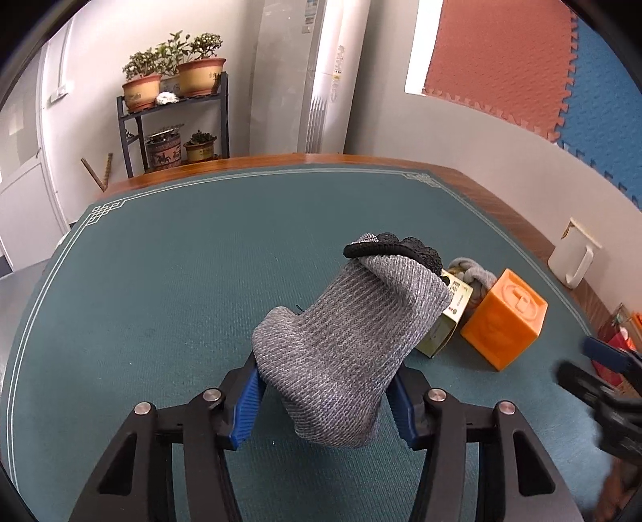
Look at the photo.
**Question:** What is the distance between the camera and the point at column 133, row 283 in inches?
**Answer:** 7.4 inches

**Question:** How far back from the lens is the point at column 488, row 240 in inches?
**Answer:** 12.6 inches

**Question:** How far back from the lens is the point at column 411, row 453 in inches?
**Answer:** 4.6 inches

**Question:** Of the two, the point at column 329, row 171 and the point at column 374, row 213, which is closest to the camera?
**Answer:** the point at column 374, row 213

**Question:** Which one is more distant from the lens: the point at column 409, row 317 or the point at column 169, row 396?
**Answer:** the point at column 169, row 396

